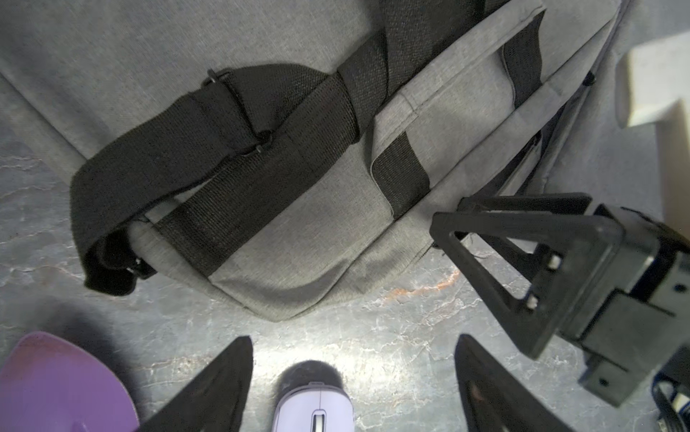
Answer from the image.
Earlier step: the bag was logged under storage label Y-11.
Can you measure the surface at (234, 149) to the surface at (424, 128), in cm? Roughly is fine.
13
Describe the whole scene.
A grey fabric bag with black webbing straps lies across a grey marbled surface. A pale lilac computer mouse and a rounded purple object sit near the bottom edge, between and beside two dark gripper fingers. On the right is a black mechanical device with an open, angular frame, near a white piece.
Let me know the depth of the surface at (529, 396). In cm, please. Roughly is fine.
7
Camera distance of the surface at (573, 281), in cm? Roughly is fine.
9
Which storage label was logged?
The bag was logged under label Y-11.
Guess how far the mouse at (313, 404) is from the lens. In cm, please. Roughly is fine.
17
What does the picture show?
It shows a close view from above of a grey bag with black straps, a lilac mouse, a purple object and a black mechanical device on a marbled surface.
